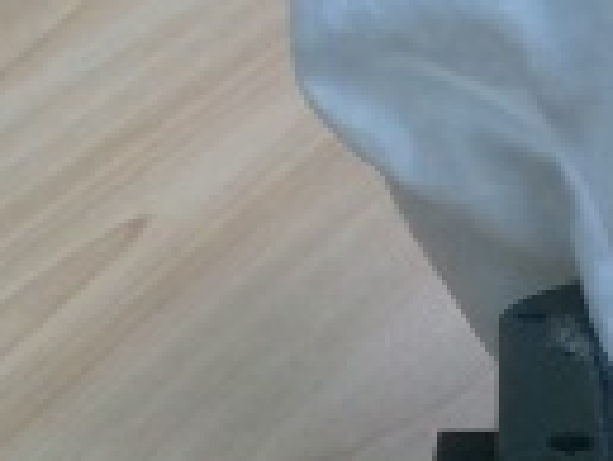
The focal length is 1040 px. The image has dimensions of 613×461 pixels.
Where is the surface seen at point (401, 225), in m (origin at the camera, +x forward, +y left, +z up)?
(0.205, -0.019, 0.001)

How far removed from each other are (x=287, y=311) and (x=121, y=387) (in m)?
0.032

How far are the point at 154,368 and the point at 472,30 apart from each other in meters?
0.115

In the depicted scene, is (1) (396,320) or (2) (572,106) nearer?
(2) (572,106)

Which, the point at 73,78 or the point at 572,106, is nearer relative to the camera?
the point at 572,106

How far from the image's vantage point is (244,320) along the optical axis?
19.6 cm

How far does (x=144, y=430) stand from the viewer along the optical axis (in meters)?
0.186

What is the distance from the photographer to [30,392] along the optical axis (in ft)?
0.631

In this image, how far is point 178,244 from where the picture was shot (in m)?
0.208

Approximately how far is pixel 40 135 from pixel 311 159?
0.055 metres

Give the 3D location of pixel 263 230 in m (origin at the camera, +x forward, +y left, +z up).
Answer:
(0.208, 0.007, 0.000)

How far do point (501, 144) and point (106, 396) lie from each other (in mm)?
113

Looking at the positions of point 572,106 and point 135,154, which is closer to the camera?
point 572,106

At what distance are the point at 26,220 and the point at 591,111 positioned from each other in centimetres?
14.7

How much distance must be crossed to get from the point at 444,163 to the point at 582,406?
3.0cm

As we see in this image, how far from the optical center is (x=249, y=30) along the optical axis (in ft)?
0.785

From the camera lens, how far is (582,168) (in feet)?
0.307

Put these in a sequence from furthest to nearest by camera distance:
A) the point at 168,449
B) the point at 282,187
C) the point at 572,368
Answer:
1. the point at 282,187
2. the point at 168,449
3. the point at 572,368

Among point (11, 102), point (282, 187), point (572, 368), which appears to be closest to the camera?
point (572, 368)

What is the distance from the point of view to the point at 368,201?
209 mm

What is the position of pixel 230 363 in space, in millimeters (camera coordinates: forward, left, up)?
(191, 13, -24)

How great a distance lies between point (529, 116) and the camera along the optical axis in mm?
95

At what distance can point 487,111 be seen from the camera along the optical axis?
0.319 ft
